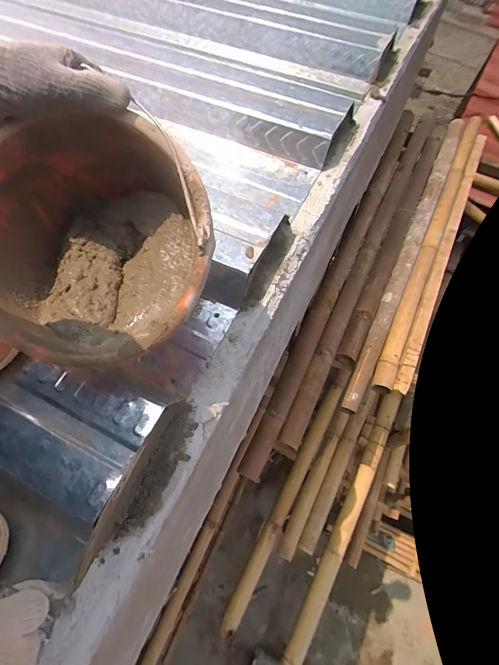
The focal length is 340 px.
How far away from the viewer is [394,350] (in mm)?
990

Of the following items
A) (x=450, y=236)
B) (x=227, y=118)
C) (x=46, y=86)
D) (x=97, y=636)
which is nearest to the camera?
(x=46, y=86)

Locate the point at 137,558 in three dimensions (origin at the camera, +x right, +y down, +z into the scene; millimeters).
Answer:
(-119, 240, 359)

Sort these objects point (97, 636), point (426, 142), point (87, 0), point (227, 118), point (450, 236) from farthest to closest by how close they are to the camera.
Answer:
point (426, 142) > point (450, 236) > point (87, 0) > point (227, 118) > point (97, 636)

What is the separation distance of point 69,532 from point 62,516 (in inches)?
0.75

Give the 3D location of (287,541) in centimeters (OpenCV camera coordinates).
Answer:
(13.6, 74.1, 119.8)

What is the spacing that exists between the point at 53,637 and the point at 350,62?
1053 mm

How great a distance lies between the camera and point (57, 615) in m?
0.324

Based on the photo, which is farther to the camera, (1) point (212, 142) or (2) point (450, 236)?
(2) point (450, 236)

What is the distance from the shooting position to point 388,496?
228.3cm

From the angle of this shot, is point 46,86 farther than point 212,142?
No

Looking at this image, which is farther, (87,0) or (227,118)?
(87,0)

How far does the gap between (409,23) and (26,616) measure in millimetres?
1294

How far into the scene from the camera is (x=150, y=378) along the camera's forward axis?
0.433m

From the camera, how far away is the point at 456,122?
144.8 centimetres

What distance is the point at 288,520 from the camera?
49.12 inches

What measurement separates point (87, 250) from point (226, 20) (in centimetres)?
74.3

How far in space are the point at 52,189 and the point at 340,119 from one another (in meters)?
0.491

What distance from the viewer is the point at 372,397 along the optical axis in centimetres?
145.5

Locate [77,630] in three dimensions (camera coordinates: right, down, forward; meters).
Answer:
(-0.166, 0.287, 0.325)

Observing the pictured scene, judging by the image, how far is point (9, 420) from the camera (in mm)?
359

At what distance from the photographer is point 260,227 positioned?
49.0 cm

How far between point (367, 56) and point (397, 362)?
2.430ft
